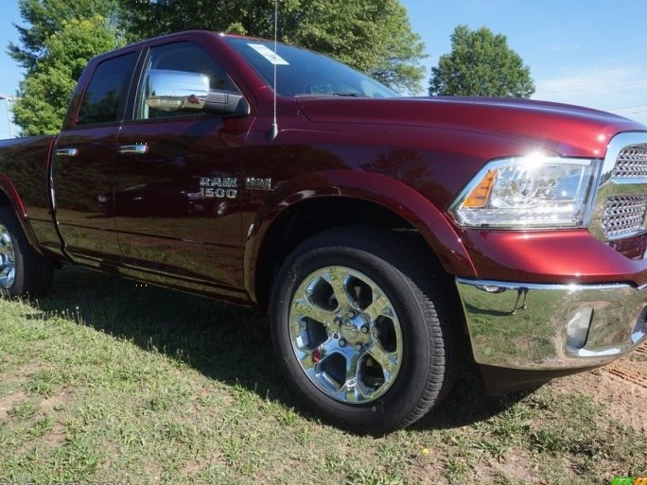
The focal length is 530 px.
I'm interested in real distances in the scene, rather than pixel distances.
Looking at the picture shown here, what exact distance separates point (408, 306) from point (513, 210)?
552 millimetres

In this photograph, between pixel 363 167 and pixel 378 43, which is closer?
pixel 363 167

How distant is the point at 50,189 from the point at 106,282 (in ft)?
5.17

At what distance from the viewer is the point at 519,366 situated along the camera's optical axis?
202 cm

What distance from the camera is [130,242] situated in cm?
337

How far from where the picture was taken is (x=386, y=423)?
2268mm

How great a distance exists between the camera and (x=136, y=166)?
3.20 m

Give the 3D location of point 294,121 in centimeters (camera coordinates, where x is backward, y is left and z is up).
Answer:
(-251, 14, 57)

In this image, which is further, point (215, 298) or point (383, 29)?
point (383, 29)

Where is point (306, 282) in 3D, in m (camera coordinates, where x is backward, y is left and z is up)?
(-2.47, 0.08, -0.18)

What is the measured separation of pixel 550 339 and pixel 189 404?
5.66 ft

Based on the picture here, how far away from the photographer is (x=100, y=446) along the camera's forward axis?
232cm

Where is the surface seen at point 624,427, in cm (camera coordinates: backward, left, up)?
(-234, -132, -81)

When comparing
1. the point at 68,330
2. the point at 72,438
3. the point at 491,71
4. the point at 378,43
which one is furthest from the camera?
the point at 491,71

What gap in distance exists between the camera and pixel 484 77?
52006mm

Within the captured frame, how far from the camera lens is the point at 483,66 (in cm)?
5237

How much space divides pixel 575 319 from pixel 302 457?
121 centimetres

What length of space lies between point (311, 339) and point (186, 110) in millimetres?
1408

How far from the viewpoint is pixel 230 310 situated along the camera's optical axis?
419 cm

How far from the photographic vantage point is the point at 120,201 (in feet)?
10.9

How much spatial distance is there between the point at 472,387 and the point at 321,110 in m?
1.62

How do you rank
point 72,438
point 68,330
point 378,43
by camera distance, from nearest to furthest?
point 72,438 → point 68,330 → point 378,43
